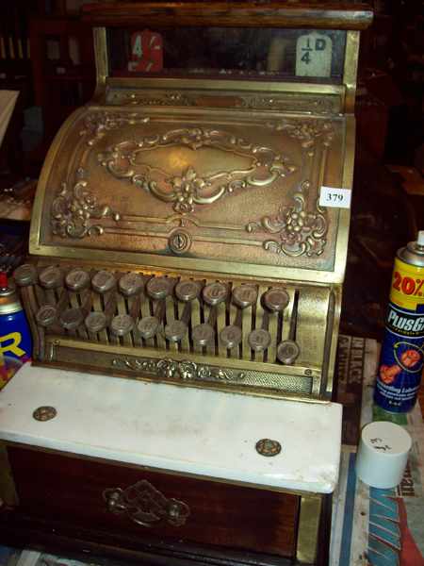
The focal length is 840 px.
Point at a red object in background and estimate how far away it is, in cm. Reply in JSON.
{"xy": [146, 52], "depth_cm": 115.0}
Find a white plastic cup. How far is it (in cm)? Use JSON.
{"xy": [383, 454], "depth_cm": 105.0}
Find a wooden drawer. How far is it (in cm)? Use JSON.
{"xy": [200, 515], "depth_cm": 95.9}
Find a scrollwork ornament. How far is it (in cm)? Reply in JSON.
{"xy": [190, 177], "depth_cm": 102.0}
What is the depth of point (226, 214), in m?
1.005
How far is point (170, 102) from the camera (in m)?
1.126
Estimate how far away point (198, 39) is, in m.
1.129
